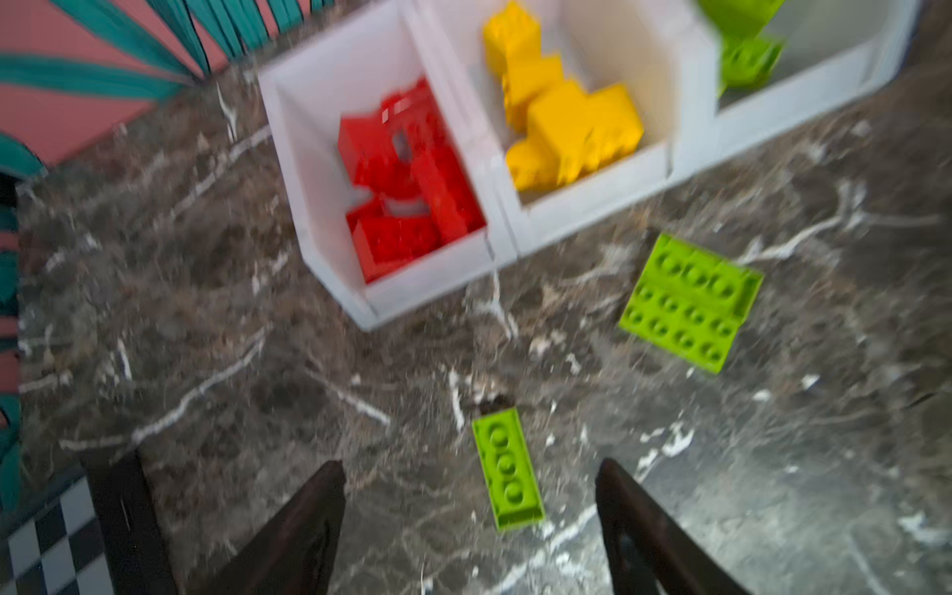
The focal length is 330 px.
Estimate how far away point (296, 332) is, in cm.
28.3
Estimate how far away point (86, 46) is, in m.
0.331
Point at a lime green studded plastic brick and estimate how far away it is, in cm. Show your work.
Position in the image: (500, 443)
Endpoints: (484, 475), (531, 464)
Size in the image = sqrt((531 - 484)**2 + (475 - 464)**2) = 48 px
Real size ~ 3.2 cm
Distance from the camera = focal length * real size / size in the image = 330 * 3.2 / 48 = 22.0 cm
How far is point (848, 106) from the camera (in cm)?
22.7
